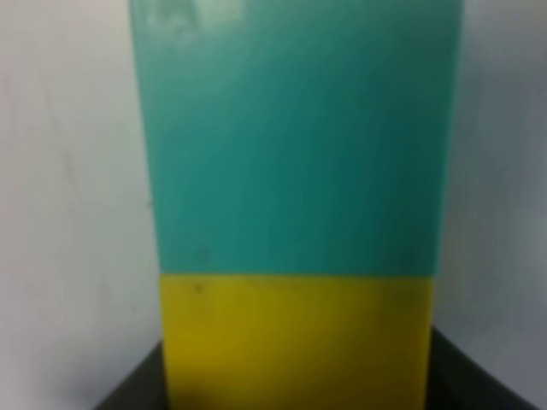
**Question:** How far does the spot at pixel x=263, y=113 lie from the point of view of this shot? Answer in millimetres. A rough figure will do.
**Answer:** 76

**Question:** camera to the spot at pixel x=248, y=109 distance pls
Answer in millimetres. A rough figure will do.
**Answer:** 76

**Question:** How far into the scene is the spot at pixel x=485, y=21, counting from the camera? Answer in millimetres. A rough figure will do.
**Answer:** 101

